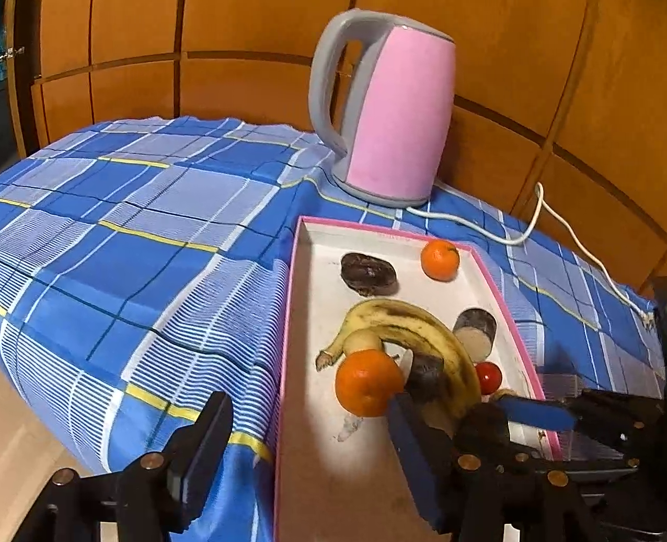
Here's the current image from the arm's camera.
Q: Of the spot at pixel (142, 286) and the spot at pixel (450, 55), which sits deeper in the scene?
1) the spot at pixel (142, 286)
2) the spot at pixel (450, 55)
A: 2)
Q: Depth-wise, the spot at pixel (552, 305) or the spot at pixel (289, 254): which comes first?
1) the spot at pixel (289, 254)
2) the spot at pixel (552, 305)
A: 1)
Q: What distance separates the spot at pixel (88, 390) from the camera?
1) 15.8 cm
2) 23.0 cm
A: 1)
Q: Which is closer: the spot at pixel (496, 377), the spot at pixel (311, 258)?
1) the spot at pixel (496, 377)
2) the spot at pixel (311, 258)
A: 1)
